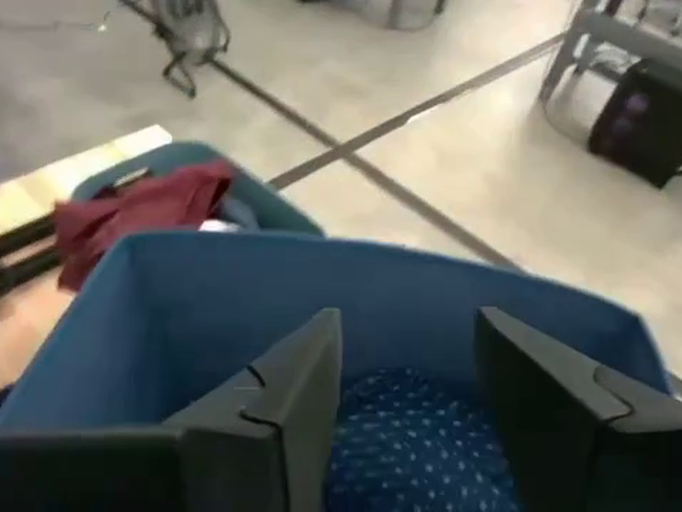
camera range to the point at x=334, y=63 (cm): 260
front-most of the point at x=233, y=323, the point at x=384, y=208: point at x=233, y=323
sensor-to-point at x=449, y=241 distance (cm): 181
